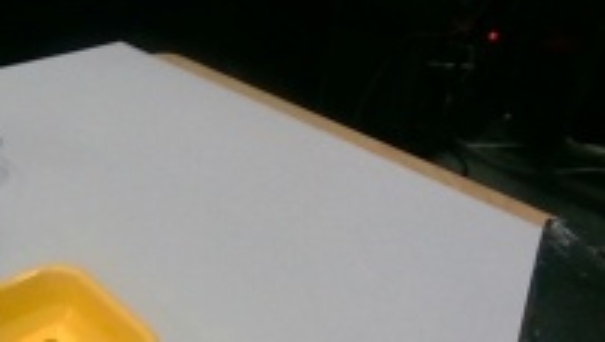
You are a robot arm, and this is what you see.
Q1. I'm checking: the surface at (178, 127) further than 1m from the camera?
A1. no

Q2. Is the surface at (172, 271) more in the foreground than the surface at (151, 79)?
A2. yes

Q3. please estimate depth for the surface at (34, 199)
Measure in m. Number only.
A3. 0.433

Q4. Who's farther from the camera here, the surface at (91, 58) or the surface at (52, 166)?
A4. surface at (91, 58)

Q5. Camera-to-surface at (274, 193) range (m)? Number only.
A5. 0.491

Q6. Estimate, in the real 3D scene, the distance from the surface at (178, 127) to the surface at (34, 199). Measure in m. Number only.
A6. 0.169

